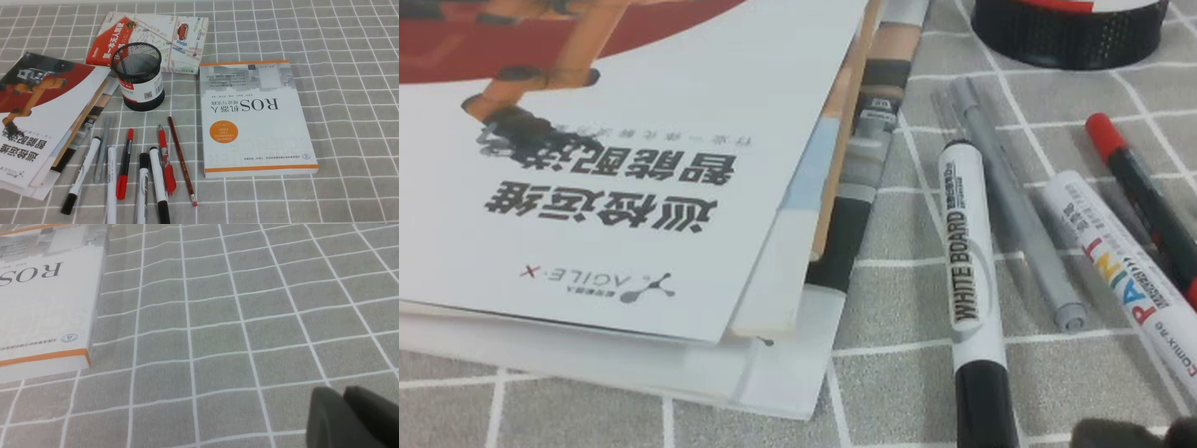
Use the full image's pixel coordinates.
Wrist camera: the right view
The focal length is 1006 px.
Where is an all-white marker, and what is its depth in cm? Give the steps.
Position in the image: (1169, 335)
Endpoints: (1146, 344), (1192, 306)
Apparent span = √((1192 − 1146)² + (344 − 306)²) = 60 px
Real span ≈ 1.7 cm
Distance from the camera = focal length × real span / apparent span = 1006 × 1.7 / 60 = 28.5 cm
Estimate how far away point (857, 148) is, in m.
0.385
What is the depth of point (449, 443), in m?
0.281
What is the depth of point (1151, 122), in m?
0.401
